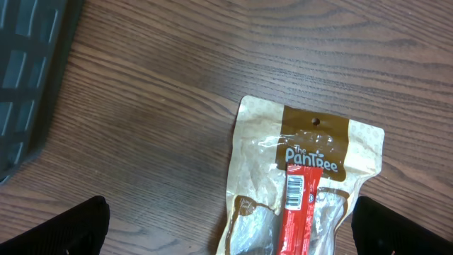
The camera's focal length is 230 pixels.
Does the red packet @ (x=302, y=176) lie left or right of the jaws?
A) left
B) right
B)
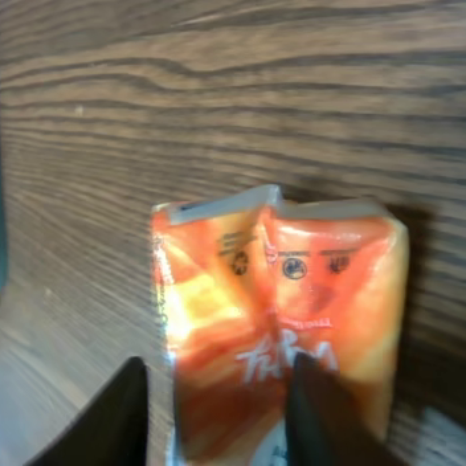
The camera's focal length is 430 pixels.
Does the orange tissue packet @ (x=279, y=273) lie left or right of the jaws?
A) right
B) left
A)
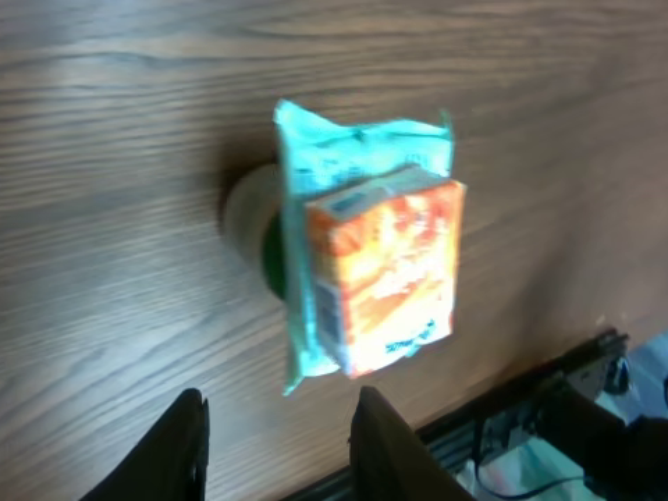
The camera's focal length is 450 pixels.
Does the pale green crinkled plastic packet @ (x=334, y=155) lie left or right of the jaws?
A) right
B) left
A)
